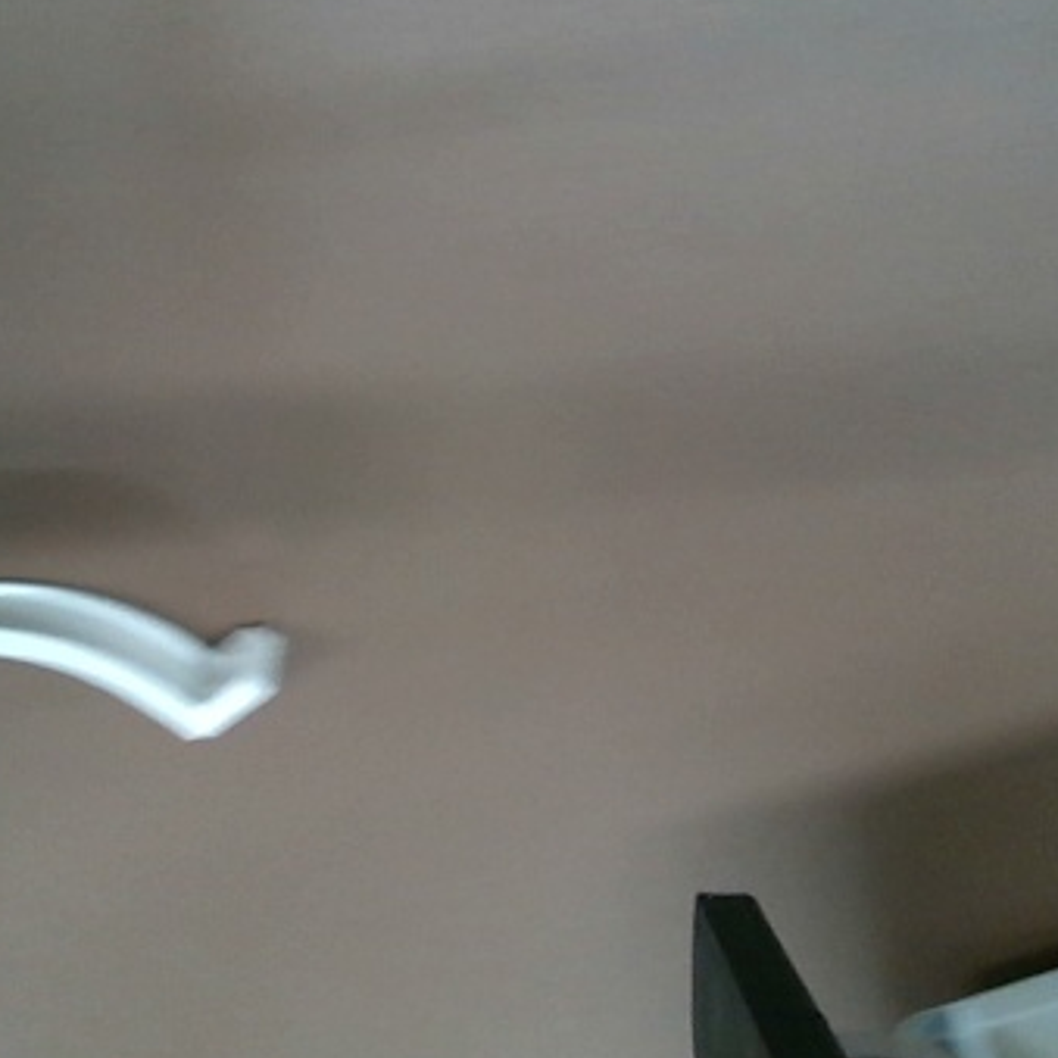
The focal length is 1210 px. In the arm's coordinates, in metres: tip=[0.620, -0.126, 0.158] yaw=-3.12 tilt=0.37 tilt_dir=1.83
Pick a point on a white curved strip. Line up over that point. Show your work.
White curved strip: at (191, 685)
Spot straight below the gripper: (316, 429)
Gap right in the image ≈ -0.037 m
Gap up in the image ≈ -0.065 m
Image right, in the arm's axes = (cos(yaw), sin(yaw)) = (cos(-3.12), sin(-3.12)) = (-1.000, -0.022)
Image up, in the arm's axes = (-sin(yaw), cos(yaw)) = (0.022, -1.000)
Move = gap right · image right + gap up · image up = -0.037 · (-1.000, -0.022) + (-0.065) · (0.022, -1.000) = (0.036, 0.066) m
Target = tip + move = (0.620, -0.126) + (0.036, 0.066) = (0.656, -0.060) m
Length of the move = √(0.036² + 0.066²) = 0.075 m
Lined up before moving (within 0.02 m)? 0.075 ≥ 0.02, so no
